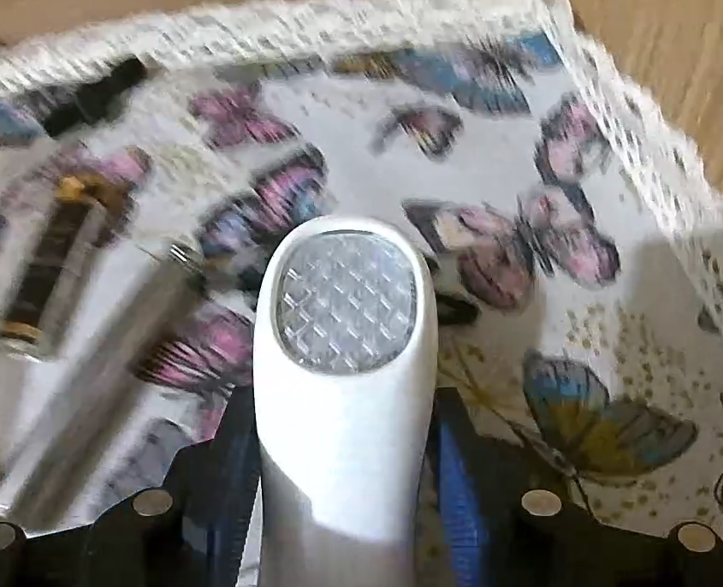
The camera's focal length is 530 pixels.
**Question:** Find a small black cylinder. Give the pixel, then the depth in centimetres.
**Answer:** column 95, row 98, 22.4 cm

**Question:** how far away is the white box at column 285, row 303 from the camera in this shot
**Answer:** no white box in this image

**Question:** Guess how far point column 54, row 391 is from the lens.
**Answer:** 14.5 cm

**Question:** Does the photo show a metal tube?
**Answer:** yep

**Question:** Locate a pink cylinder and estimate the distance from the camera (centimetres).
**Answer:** no pink cylinder in this image

